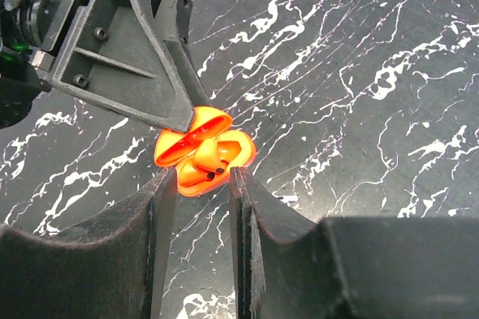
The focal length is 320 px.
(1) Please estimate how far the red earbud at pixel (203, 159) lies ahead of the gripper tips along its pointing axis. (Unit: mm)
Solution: 12 millimetres
